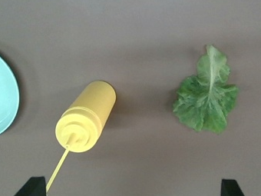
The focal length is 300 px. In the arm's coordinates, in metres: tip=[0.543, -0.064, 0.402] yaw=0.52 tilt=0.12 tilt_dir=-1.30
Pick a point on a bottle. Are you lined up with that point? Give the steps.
Bottle: pixel (87, 117)
Spot straight below the gripper: (154, 58)
Offset right in the image ~ -0.089 m
Offset up in the image ~ -0.054 m
Image right, in the arm's axes = (cos(yaw), sin(yaw)) = (cos(0.52), sin(0.52)) = (0.868, 0.497)
Image up, in the arm's axes = (-sin(yaw), cos(yaw)) = (-0.497, 0.868)
Move = offset right * image right + offset up * image up = -0.089 * (0.868, 0.497) + (-0.054) * (-0.497, 0.868) = (-0.050, -0.091) m
New position = tip + move = (0.543, -0.064) + (-0.050, -0.091) = (0.493, -0.155) m
Distance to move = sqrt((-0.050)**2 + (-0.091)**2) = 0.104 m
Lined up (within 0.02 m)? 0.104 >= 0.02, so no
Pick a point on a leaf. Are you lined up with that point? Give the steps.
Leaf: pixel (206, 96)
Spot straight below the gripper: (154, 58)
Offset right in the image ~ 0.097 m
Offset up in the image ~ -0.068 m
Image right, in the arm's axes = (cos(yaw), sin(yaw)) = (cos(0.52), sin(0.52)) = (0.868, 0.497)
Image up, in the arm's axes = (-sin(yaw), cos(yaw)) = (-0.497, 0.868)
Move = offset right * image right + offset up * image up = 0.097 * (0.868, 0.497) + (-0.068) * (-0.497, 0.868) = (0.118, -0.011) m
New position = tip + move = (0.543, -0.064) + (0.118, -0.011) = (0.661, -0.075) m
Distance to move = sqrt(0.118**2 + (-0.011)**2) = 0.119 m
Lined up (within 0.02 m)? 0.119 >= 0.02, so no
